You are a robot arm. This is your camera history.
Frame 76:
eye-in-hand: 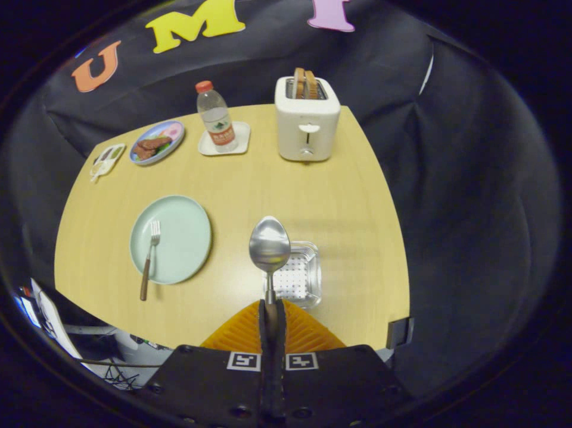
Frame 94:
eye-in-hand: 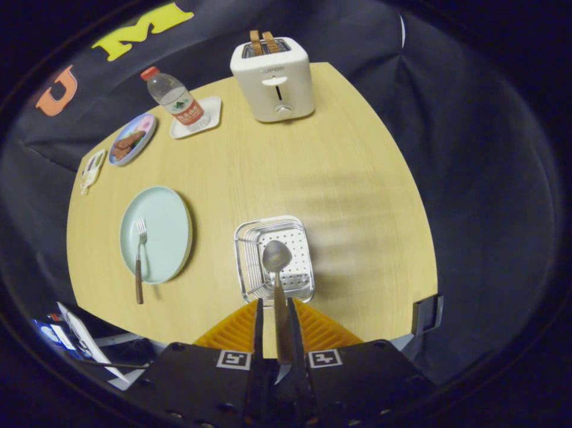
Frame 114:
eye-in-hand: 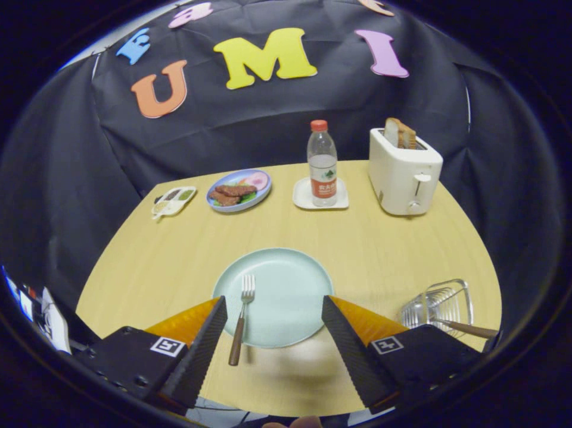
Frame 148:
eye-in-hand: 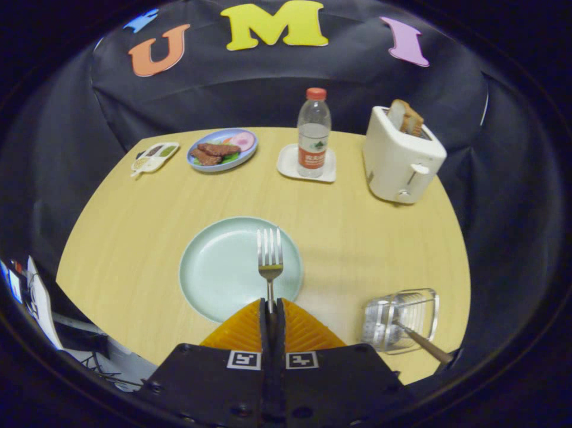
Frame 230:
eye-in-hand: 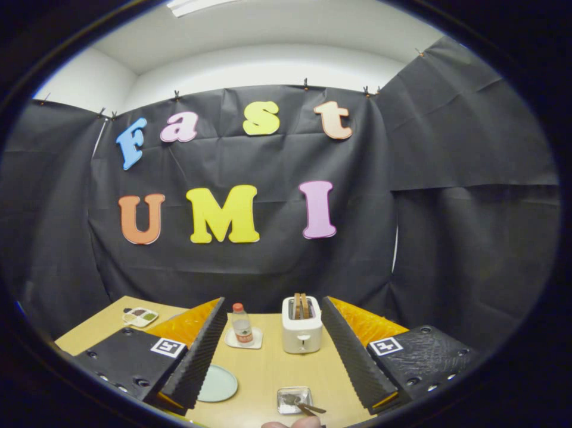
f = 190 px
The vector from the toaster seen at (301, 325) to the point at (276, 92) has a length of 51.3 in.
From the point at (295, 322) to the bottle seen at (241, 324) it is 6.6 in.
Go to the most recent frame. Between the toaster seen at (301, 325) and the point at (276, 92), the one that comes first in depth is the toaster seen at (301, 325).
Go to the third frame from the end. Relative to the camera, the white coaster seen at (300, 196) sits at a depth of 20.2 in.
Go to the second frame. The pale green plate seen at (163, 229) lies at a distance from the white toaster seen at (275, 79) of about 14.2 in.
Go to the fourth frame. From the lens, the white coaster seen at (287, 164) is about 18.3 in away.
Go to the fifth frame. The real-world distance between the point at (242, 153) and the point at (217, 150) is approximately 5.2 in.
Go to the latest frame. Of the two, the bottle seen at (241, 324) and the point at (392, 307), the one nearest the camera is the bottle seen at (241, 324).
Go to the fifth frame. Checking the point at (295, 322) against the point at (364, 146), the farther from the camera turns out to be the point at (364, 146).
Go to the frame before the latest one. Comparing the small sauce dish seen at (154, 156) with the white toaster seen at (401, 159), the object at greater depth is the small sauce dish.
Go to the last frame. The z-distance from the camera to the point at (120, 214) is 31.0 in.
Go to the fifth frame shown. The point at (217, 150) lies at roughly 34.5 in from the camera.
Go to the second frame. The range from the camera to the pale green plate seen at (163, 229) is 12.3 in.
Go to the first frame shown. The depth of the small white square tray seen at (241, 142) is 18.5 in.
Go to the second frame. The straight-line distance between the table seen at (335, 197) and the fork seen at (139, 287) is 15.3 in.
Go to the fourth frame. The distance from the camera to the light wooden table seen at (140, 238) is 13.2 in.
